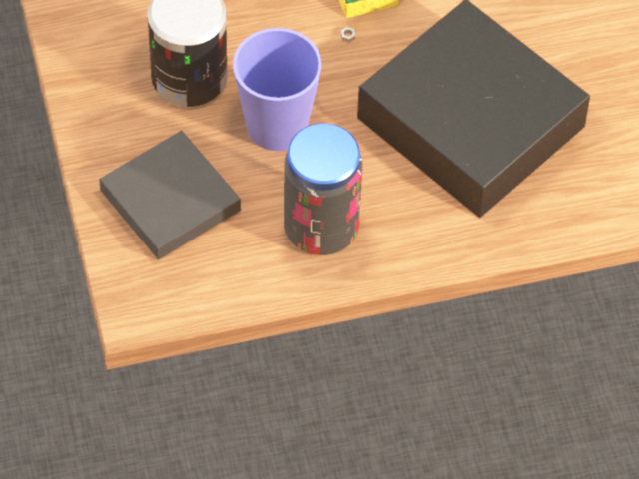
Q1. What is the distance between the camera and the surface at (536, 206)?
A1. about 258cm

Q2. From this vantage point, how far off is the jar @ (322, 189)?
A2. about 245cm

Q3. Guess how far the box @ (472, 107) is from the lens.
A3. about 257cm

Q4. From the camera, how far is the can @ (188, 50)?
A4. about 255cm

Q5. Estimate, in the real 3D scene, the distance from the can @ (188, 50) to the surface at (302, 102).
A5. about 12cm

